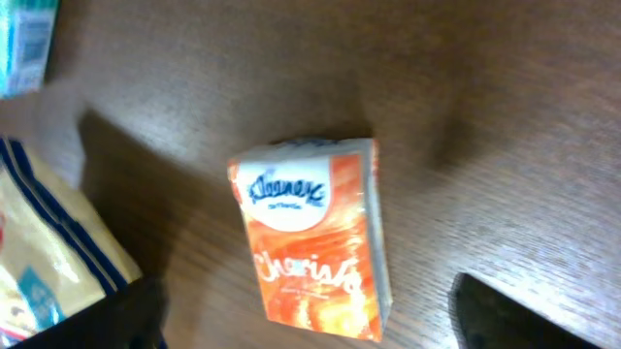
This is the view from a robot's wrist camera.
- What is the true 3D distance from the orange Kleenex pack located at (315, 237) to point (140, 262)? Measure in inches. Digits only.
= 5.7
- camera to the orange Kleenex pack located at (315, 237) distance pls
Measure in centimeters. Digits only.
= 10.6
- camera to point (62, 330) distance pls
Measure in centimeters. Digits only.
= 6.0
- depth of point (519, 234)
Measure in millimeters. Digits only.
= 110
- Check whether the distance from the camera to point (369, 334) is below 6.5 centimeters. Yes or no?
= no
